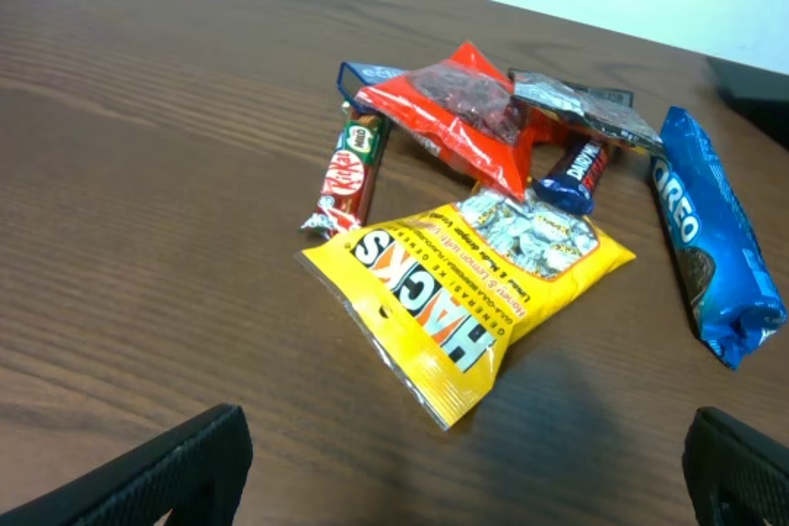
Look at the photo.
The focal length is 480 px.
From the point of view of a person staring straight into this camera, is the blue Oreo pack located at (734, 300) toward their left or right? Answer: Left
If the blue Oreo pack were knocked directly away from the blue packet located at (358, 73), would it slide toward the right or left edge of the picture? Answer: Right
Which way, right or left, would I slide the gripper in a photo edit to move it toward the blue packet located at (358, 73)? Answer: Left
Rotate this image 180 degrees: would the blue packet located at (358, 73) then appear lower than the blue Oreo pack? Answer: Yes
